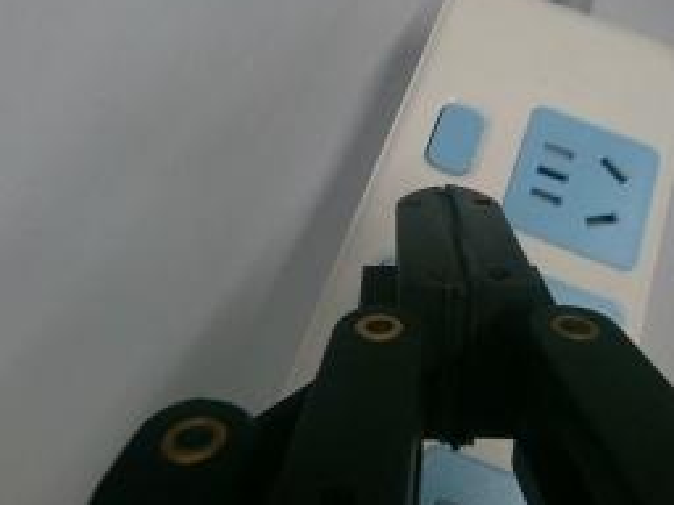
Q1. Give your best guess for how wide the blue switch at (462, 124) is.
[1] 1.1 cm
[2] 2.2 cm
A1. [1] 1.1 cm

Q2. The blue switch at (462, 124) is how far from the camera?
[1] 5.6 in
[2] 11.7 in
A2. [1] 5.6 in

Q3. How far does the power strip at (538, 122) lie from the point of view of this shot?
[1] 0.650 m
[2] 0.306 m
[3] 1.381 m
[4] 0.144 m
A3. [4] 0.144 m

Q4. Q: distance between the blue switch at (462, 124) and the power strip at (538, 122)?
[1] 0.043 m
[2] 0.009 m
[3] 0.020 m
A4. [3] 0.020 m

